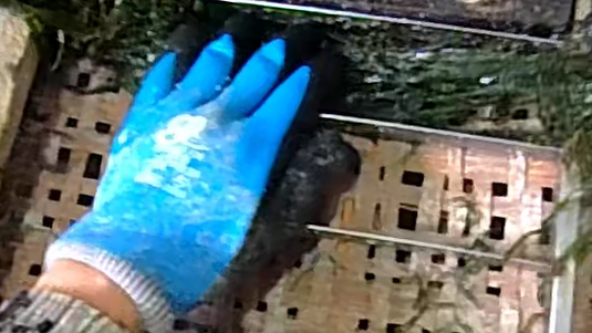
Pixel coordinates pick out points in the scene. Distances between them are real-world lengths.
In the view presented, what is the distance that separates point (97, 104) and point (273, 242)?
0.461 feet

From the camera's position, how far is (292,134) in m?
0.384

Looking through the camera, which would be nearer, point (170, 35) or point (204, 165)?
point (204, 165)

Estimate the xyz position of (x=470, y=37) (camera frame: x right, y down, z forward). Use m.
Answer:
(0.101, -0.075, 0.422)

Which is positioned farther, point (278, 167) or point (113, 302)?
point (278, 167)

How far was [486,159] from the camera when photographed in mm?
422

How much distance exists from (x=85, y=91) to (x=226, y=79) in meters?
0.097

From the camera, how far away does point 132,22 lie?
41.9 centimetres

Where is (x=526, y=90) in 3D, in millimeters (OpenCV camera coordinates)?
(123, -41, 391)

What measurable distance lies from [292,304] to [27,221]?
154mm

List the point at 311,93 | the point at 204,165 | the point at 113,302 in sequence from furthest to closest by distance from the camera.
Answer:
the point at 311,93
the point at 204,165
the point at 113,302

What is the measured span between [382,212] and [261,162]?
3.54 inches

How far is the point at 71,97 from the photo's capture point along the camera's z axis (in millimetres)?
444

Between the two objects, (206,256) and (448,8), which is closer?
(206,256)

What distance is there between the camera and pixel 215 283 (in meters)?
0.361

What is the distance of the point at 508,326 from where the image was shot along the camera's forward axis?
1.290 ft

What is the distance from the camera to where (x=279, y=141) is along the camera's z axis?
0.374 metres

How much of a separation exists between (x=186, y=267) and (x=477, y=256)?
16.2 cm

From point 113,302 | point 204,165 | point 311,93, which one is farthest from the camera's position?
point 311,93

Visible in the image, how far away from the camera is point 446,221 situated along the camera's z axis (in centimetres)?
41.6

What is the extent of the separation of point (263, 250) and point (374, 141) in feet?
0.329

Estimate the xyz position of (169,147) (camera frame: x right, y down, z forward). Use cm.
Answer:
(-6.1, -0.9, 36.8)

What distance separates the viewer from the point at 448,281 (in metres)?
0.405
